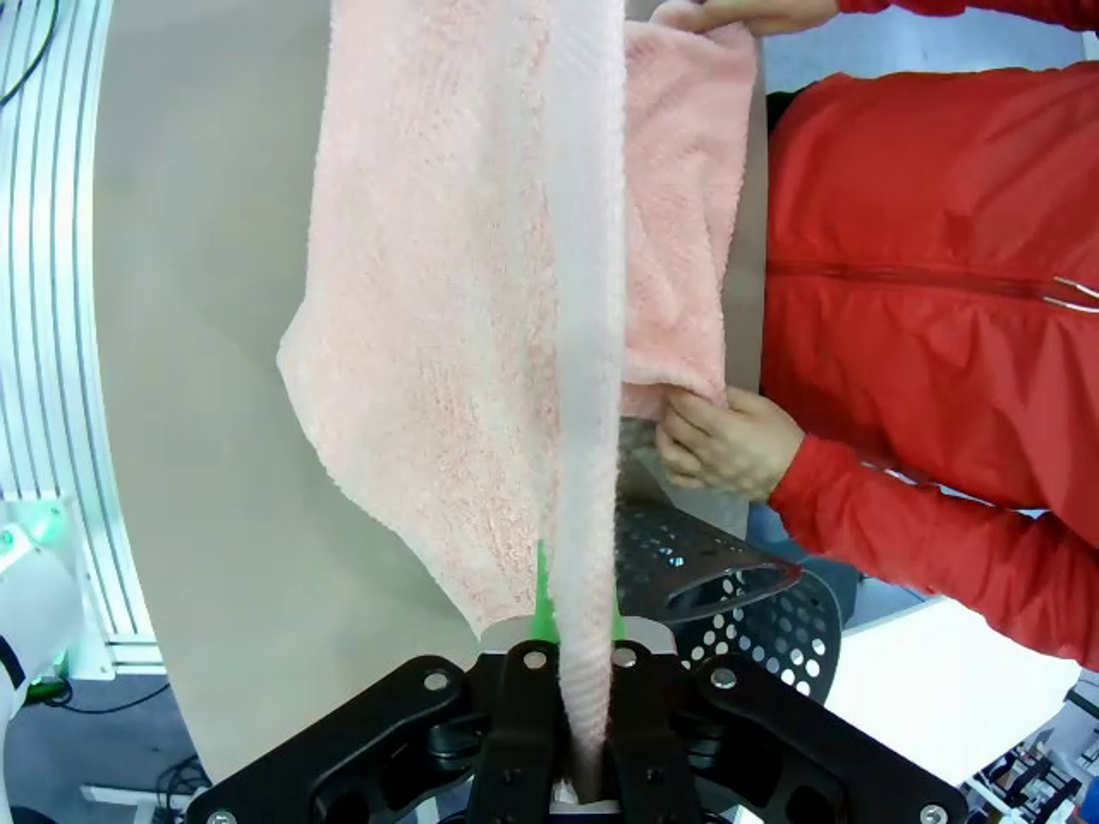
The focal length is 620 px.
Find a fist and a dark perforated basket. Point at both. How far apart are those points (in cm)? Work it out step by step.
Fist: pixel (739, 450), depth ≈ 46.4 cm
Dark perforated basket: pixel (727, 596), depth ≈ 39.2 cm
Gap across the image ≈ 9.9 cm
Depth gap = 46.4 - 39.2 = 7.2 cm
Distance = √(gap across the image² + depth gap²) = √(9.9² + 7.2²) = 12.2 cm
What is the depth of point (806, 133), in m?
0.498
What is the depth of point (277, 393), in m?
0.463
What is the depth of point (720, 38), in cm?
48.1
